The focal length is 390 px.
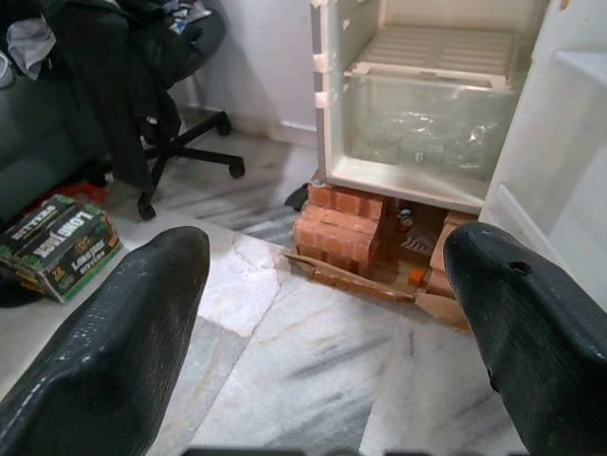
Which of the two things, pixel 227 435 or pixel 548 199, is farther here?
pixel 227 435

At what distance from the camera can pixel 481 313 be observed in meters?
0.084

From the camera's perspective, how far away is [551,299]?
63 millimetres

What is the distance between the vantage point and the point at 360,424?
0.751 meters

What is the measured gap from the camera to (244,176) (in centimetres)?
132.9

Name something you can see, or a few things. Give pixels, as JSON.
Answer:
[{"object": "clear drawer", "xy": [428, 129]}]

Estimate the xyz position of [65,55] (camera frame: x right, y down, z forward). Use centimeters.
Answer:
(-54.4, -38.8, 86.8)

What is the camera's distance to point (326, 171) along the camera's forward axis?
921mm

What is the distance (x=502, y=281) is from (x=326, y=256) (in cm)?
91.1

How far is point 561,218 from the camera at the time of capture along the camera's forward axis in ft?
1.881

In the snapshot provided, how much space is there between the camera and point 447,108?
0.795 metres

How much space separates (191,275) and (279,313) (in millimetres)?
876

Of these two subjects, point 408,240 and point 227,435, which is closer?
point 227,435

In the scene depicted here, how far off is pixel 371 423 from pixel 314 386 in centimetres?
13.4

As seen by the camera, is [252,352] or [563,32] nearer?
[563,32]

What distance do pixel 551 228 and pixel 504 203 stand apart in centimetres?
7.7

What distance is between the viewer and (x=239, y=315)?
3.088 feet

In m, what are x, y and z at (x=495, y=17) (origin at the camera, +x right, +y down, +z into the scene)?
(0.421, -0.469, 0.858)
